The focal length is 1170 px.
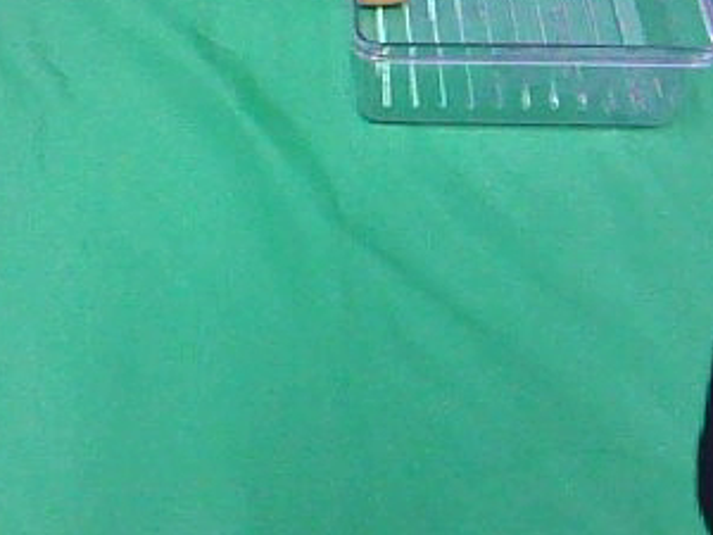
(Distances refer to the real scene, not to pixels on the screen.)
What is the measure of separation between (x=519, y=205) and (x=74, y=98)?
0.175 metres

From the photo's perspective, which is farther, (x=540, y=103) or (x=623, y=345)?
(x=540, y=103)

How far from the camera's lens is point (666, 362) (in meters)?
0.413

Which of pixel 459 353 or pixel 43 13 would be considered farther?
pixel 43 13

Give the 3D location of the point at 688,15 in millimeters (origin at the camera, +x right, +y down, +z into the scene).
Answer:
(125, -96, 453)

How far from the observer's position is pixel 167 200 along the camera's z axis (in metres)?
0.428

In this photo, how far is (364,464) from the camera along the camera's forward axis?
383 mm

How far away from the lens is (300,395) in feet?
1.289

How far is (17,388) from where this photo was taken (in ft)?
1.263

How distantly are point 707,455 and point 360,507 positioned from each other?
25.4 cm

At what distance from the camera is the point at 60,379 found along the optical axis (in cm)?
38.8

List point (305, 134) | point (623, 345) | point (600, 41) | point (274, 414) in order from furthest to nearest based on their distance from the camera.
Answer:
point (600, 41) → point (305, 134) → point (623, 345) → point (274, 414)

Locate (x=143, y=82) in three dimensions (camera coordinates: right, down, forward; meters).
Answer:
(-0.084, -0.073, 0.457)

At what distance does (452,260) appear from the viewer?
0.426 meters

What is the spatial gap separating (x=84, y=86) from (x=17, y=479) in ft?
0.524

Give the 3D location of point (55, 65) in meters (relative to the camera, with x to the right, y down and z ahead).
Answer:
(-0.121, -0.080, 0.458)

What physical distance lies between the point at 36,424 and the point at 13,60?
0.519ft

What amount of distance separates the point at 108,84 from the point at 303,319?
0.423 ft

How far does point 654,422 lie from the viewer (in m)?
0.401

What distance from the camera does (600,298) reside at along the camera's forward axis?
0.423 meters

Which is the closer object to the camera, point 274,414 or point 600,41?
point 274,414

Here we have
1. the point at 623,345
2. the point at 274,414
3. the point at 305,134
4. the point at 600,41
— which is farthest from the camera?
the point at 600,41

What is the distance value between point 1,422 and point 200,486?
68 mm
